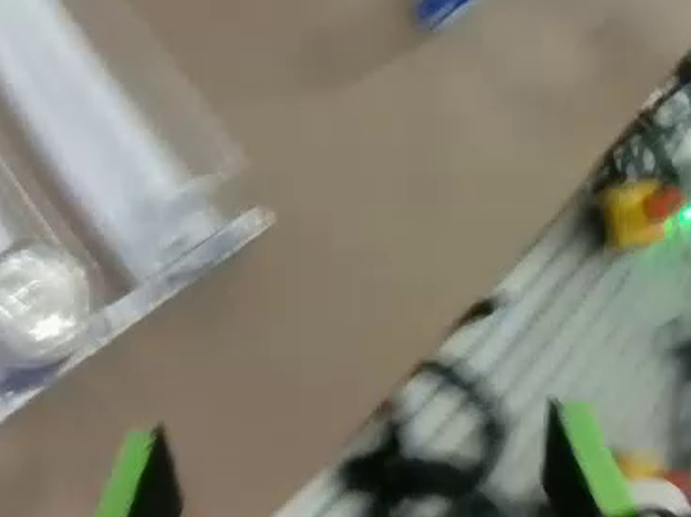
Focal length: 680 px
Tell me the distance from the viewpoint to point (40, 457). Somewhere near 36.4 centimetres.
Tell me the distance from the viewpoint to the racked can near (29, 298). Somewhere near 25.6 centimetres.
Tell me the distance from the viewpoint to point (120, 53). Somewhere near 45.2 centimetres.
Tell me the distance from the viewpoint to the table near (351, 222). Somewhere near 50.4 centimetres.
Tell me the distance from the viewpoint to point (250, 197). Somewhere near 47.2 centimetres.
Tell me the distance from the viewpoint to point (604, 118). Somewhere near 68.6 centimetres.
